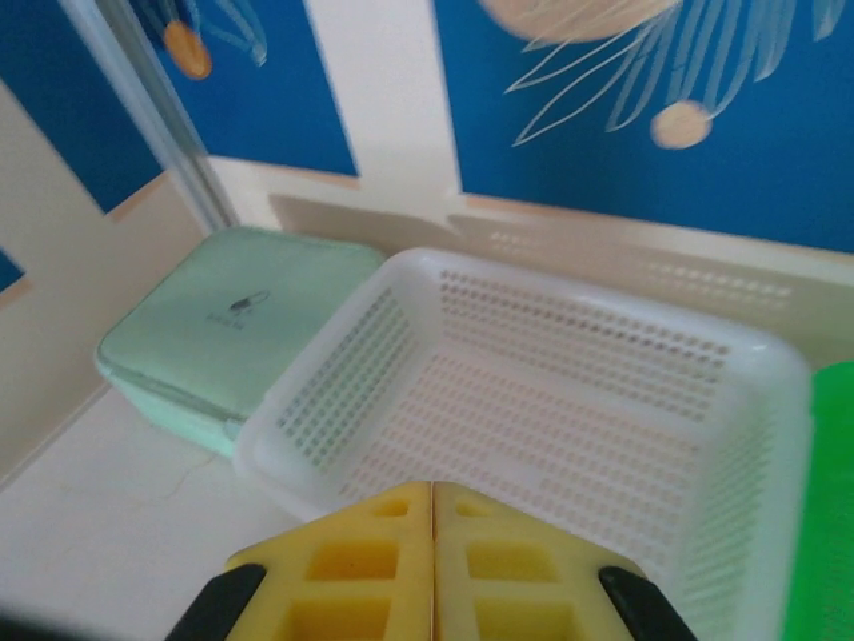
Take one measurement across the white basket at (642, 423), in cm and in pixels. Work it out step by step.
Real size ≈ 35.2 cm
Opposite edges: (302, 354), (799, 507)
Apparent size = √((799 − 302)² + (507 − 354)²) = 520 px
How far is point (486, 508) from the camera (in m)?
0.081
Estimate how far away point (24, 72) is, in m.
0.523
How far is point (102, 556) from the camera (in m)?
0.466
